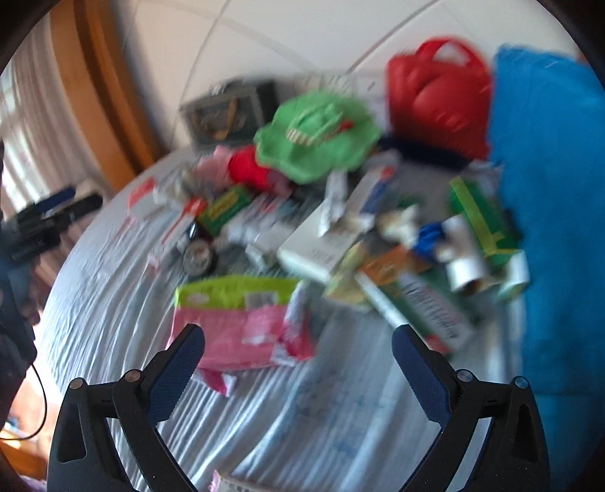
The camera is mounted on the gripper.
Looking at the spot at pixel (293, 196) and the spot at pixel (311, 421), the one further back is the spot at pixel (293, 196).
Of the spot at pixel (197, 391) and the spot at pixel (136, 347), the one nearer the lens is the spot at pixel (197, 391).
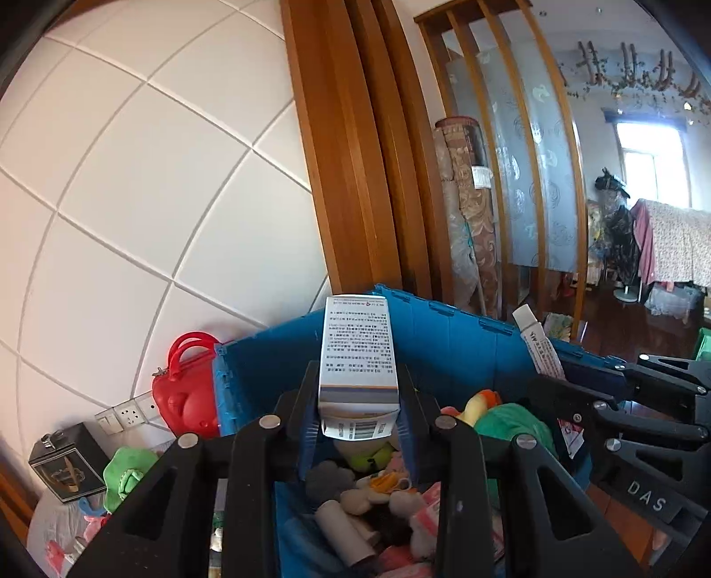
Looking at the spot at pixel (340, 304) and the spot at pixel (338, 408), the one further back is the spot at pixel (340, 304).
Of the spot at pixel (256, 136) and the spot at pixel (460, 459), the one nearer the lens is the spot at pixel (460, 459).
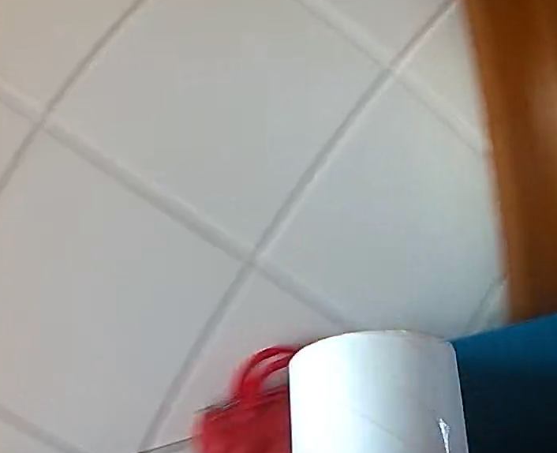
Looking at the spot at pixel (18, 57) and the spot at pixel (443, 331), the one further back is the spot at pixel (443, 331).
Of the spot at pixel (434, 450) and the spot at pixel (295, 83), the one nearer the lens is the spot at pixel (434, 450).
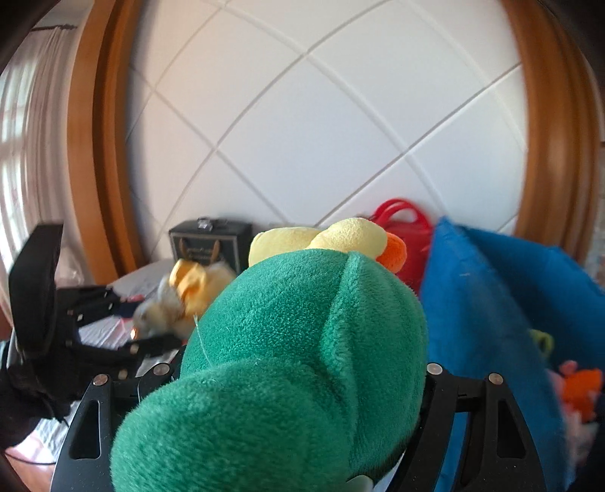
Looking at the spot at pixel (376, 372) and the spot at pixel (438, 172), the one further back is the spot at pixel (438, 172).
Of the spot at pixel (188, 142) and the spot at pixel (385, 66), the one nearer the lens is the spot at pixel (385, 66).
